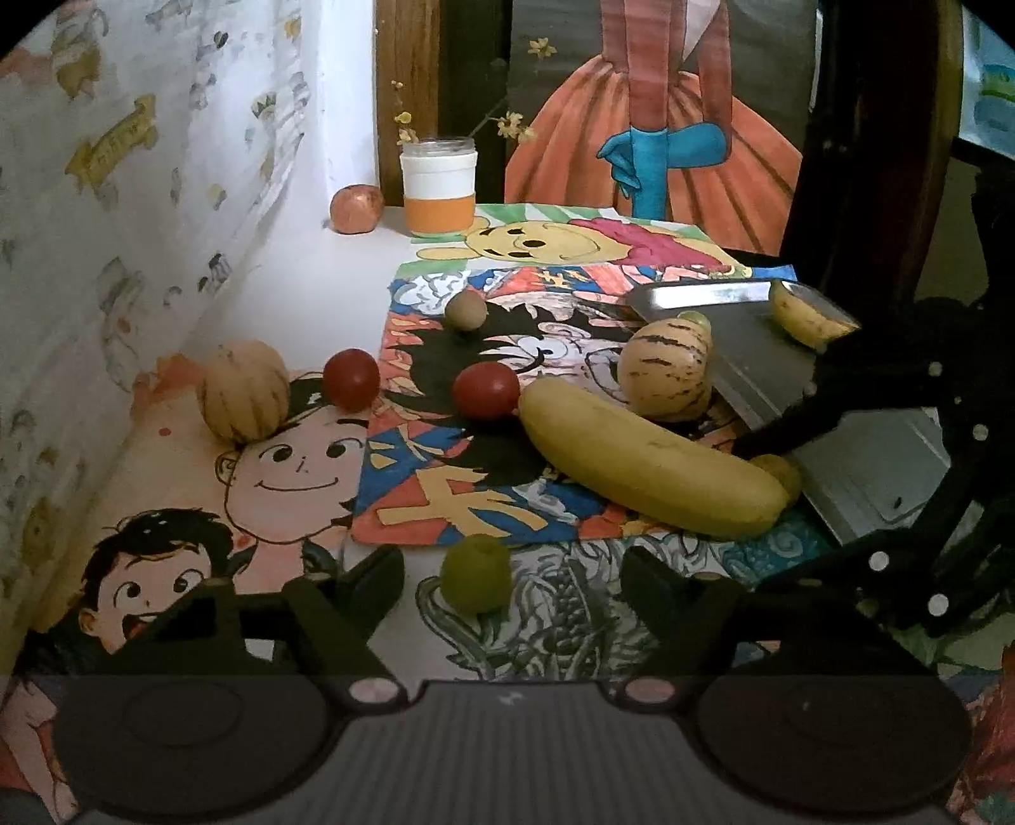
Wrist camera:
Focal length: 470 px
Using the wrist camera's axes, express the position of the orange-and-white jar seen at (439, 184) relative to the small banana seen at (803, 315) as left/right, up/down and forward/back distances. left: 300 mm, up: 175 mm, forward: 141 mm
In comparison with the striped melon, is the reddish fruit seen at (357, 209) positioned left or right in the photo? left
Which horizontal direction does the orange-and-white jar take toward the metal tray seen at (844, 445) in this image, right or left? right
The green grape is fixed in place; which horizontal direction should the small banana seen at (803, 315) be shifted to reach it? left
